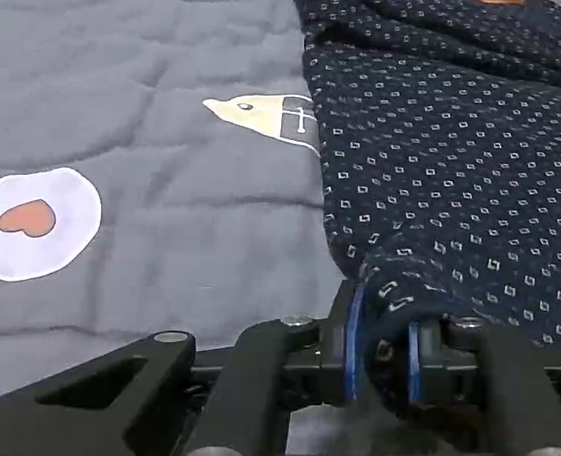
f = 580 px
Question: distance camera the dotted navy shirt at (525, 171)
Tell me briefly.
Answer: The dotted navy shirt at (525, 171) sits about 33.3 cm away.

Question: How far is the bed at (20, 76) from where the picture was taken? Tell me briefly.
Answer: 31.2 cm or so.

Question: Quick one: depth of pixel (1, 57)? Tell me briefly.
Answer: Close to 32.2 cm.

